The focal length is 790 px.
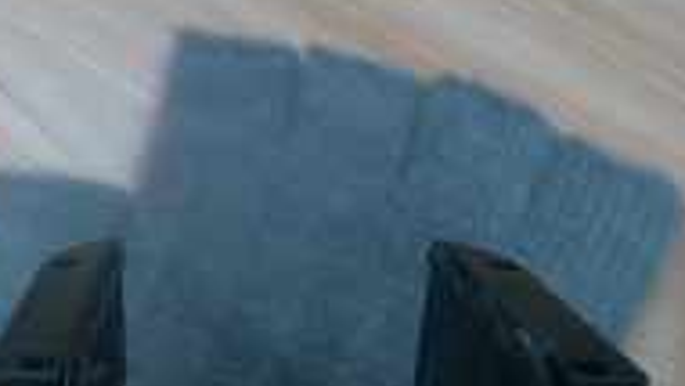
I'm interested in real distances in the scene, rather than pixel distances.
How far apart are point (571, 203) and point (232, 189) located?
5.4 cm

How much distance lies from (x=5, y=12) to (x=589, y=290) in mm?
123

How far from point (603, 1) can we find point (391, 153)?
73 mm

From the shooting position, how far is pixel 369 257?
118 mm

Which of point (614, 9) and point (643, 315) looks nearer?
point (643, 315)

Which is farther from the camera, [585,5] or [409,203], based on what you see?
[585,5]

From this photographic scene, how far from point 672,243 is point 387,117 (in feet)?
0.181

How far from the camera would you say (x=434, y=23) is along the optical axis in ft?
0.556

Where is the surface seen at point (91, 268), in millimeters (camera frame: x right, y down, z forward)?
(-29, 9, 87)

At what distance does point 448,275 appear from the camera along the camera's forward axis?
0.308ft

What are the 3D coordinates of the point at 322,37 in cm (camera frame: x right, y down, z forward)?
(-0.5, -3.1, 16.4)

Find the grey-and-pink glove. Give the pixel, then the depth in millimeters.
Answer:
[337,358], 106 millimeters

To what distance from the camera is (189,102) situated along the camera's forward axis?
0.490ft

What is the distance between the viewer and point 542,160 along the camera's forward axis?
5.35 inches

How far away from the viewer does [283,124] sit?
0.136m

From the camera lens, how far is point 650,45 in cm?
17.4

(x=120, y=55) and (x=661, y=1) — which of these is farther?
(x=661, y=1)

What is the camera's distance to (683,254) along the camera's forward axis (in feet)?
0.499
